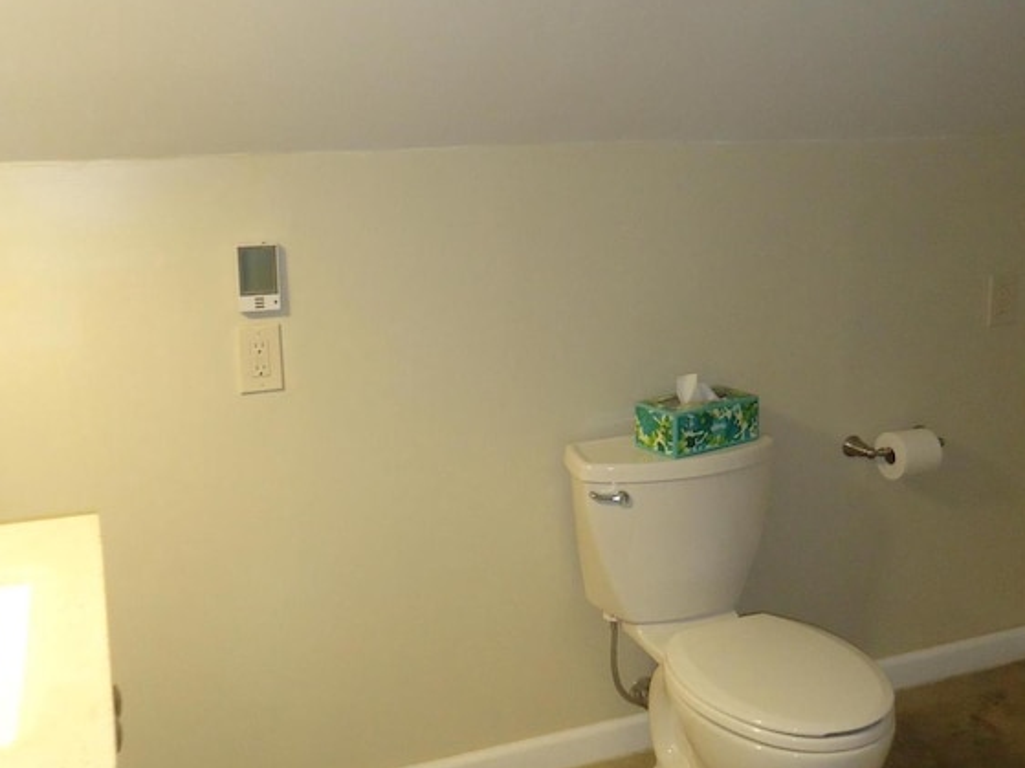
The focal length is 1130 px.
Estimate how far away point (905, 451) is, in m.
2.559
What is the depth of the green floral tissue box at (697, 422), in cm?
227.5
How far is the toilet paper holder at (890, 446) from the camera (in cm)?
262.3
